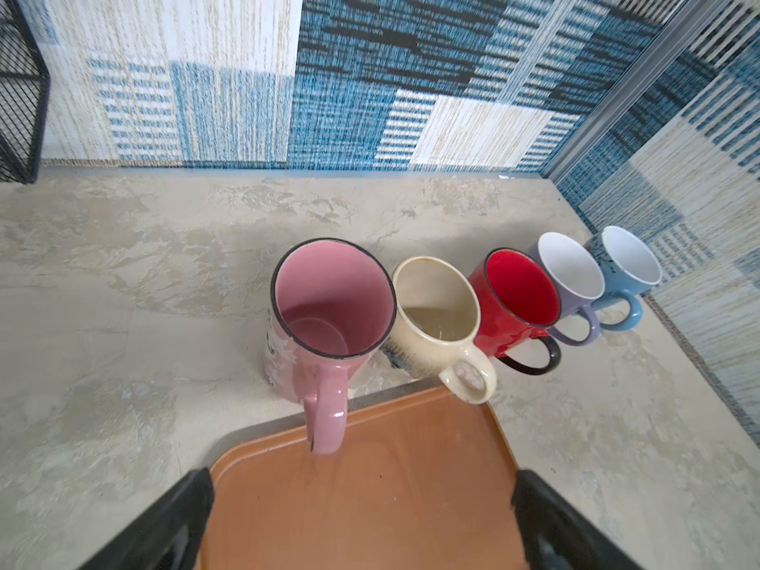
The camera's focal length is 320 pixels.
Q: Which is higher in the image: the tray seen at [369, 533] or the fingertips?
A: The fingertips
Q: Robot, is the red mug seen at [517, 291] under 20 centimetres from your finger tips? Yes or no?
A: No
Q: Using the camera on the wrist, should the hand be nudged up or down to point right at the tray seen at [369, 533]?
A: Down
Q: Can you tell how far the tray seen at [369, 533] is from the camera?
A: Approximately 24.5 centimetres
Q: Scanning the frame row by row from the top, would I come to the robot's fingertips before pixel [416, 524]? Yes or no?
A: Yes
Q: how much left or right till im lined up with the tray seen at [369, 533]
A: Right 0.7 centimetres
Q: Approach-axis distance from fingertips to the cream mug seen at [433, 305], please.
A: Approximately 21.3 centimetres
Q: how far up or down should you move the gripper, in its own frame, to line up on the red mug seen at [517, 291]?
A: Down 9.1 centimetres
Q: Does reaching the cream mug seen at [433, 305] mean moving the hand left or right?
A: Right
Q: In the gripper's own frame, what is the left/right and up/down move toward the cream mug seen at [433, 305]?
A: Right 7.5 centimetres, then down 8.2 centimetres
